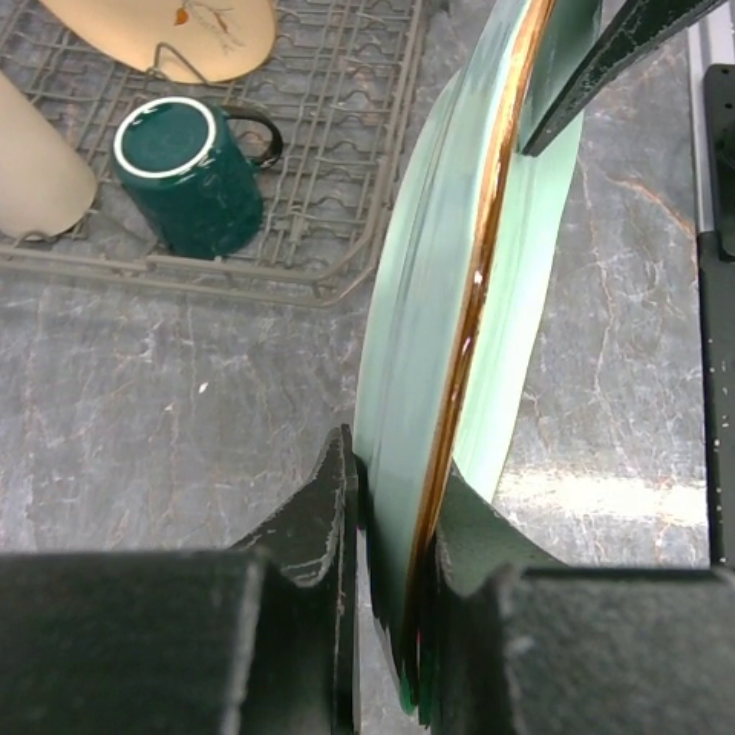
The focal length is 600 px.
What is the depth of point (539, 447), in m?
0.41
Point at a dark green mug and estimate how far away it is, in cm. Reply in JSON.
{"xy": [182, 167], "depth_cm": 38.8}
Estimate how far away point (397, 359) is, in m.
0.09
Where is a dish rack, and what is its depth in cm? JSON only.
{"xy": [336, 84], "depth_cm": 53.8}
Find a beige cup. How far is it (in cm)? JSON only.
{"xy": [13, 161], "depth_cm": 41.5}
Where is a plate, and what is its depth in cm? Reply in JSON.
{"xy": [227, 37], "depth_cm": 50.5}
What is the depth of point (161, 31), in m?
0.51
